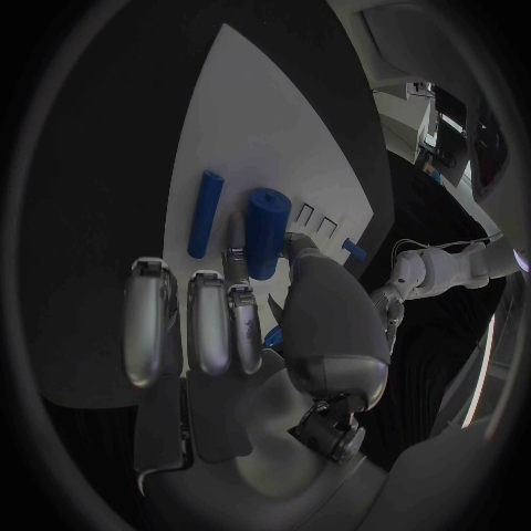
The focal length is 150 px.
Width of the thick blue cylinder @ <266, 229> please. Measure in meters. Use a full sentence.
For the thick blue cylinder @ <266, 229>, the width is 0.030m.

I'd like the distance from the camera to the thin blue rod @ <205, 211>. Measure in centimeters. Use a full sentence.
In camera coordinates, the thin blue rod @ <205, 211> has a depth of 8.8cm.

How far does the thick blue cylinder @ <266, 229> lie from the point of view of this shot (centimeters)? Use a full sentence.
Seen from the camera, the thick blue cylinder @ <266, 229> lies at a depth of 10.4cm.

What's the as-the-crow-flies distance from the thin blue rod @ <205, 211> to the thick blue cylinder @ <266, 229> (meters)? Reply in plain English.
Straight-line distance, the thin blue rod @ <205, 211> to the thick blue cylinder @ <266, 229>: 0.043m.

